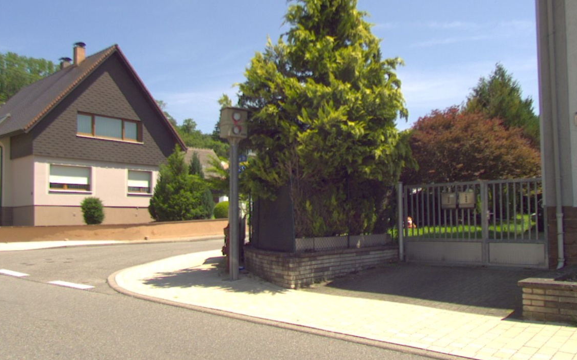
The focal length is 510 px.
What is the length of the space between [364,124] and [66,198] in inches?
832

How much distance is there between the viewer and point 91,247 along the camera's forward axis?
763 inches

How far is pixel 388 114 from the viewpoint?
381 inches

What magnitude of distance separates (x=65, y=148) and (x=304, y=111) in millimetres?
19792

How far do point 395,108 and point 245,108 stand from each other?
9.55ft

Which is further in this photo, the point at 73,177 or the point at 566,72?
the point at 73,177

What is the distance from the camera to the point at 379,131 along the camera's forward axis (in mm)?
9367

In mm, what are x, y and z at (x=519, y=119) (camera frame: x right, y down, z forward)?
(9786, -2500, 21676)

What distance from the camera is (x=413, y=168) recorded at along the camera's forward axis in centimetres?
987

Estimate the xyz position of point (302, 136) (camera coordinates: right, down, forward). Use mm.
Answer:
(249, -769, 9253)

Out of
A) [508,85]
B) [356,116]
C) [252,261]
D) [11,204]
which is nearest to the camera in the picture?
[356,116]

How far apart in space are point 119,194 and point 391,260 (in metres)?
20.6

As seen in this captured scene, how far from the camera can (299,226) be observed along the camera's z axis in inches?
353

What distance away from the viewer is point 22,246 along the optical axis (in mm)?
20066

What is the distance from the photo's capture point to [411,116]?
33.1 feet

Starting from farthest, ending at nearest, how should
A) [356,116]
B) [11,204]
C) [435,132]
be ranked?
[11,204] > [435,132] > [356,116]

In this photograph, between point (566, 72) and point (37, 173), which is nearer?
point (566, 72)

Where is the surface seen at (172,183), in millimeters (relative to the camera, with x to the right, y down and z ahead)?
(-6145, 165, 27009)

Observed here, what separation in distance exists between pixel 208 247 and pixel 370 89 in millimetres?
11108

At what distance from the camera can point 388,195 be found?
11122 millimetres

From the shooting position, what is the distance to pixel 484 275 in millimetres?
9237

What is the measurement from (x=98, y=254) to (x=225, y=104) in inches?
360
